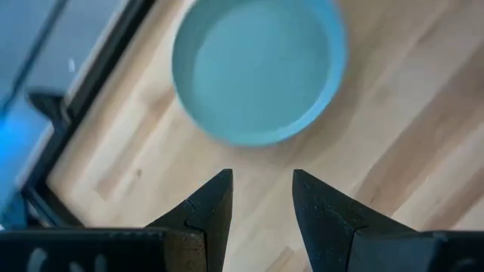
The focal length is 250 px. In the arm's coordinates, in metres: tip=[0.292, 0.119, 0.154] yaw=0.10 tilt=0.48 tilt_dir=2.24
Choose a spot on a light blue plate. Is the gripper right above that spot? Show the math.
Light blue plate: at (259, 51)
Spot straight below the gripper: (293, 162)
Gap right in the picture ≈ -0.035 m
Gap up in the picture ≈ 0.124 m
Picture right, in the arm's axes = (cos(yaw), sin(yaw)) = (cos(0.10), sin(0.10)) = (0.995, 0.100)
Picture up, in the arm's axes = (-sin(yaw), cos(yaw)) = (-0.100, 0.995)
Move = gap right × picture right + gap up × picture up = -0.035 × (0.995, 0.100) + 0.124 × (-0.100, 0.995) = (-0.047, 0.120) m
New position = tip + move = (0.292, 0.119) + (-0.047, 0.120) = (0.245, 0.239) m
Length of the move = √((-0.047)² + 0.120²) = 0.129 m
Lined up (within 0.02 m)? 0.129 ≥ 0.02, so no
